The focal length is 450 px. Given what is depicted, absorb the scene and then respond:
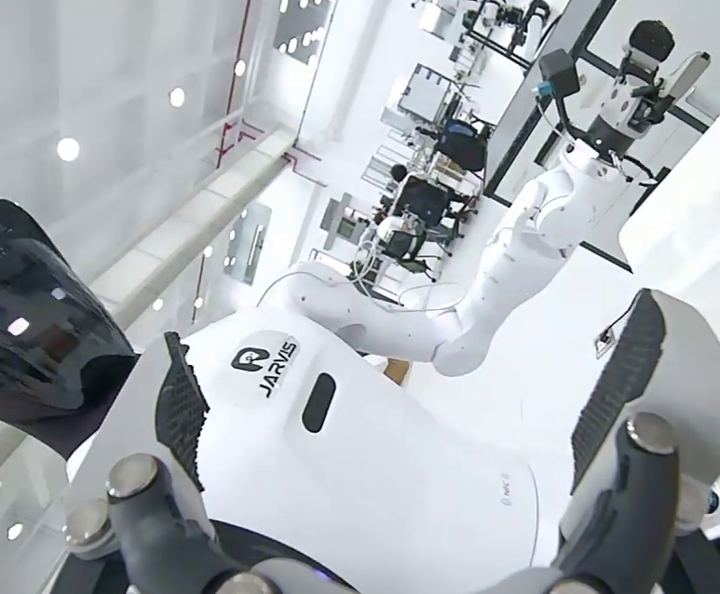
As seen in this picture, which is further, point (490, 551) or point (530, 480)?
point (530, 480)

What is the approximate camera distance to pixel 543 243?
603mm

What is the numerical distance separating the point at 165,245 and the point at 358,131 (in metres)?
2.89

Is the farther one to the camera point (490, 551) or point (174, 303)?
point (174, 303)

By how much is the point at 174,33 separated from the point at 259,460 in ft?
19.14

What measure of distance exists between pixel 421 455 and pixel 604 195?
0.40 metres

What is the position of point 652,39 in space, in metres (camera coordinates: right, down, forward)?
(0.347, -0.313, 0.493)

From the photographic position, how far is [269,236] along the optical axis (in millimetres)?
6625

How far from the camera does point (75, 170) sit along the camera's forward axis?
15.120 feet

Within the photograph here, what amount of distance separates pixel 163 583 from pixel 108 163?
564.1 cm

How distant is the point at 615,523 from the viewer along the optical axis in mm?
64

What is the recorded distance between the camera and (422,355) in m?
0.72

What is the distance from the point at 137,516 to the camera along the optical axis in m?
0.07

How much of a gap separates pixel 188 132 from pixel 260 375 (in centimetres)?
607.9

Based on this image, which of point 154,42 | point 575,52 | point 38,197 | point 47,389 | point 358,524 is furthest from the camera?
point 154,42

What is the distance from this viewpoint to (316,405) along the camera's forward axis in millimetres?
434

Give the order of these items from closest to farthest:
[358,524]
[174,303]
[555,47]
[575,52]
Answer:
[358,524]
[575,52]
[555,47]
[174,303]

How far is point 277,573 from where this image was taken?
6.2cm

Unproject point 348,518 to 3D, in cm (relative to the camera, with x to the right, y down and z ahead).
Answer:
(-1.4, 19.6, 39.3)

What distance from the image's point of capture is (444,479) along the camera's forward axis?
45.8cm

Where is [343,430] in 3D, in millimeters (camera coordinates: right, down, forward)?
(-21, 131, 437)

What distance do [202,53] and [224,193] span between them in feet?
5.30

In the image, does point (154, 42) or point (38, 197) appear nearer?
point (38, 197)
